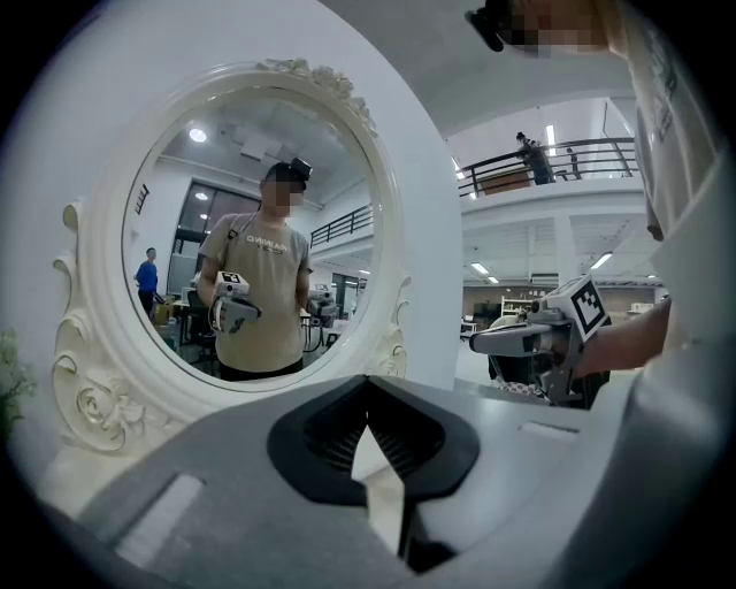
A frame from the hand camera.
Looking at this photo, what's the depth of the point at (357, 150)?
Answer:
357 millimeters
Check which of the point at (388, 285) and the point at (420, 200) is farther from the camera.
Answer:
The point at (420, 200)
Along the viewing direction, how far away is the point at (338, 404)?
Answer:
76 millimeters
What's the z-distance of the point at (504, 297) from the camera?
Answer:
4998 millimeters
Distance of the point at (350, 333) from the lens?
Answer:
348 millimeters
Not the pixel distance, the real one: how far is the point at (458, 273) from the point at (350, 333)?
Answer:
699 millimeters
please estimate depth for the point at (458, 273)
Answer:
812 millimeters
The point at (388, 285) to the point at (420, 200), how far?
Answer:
343 millimeters
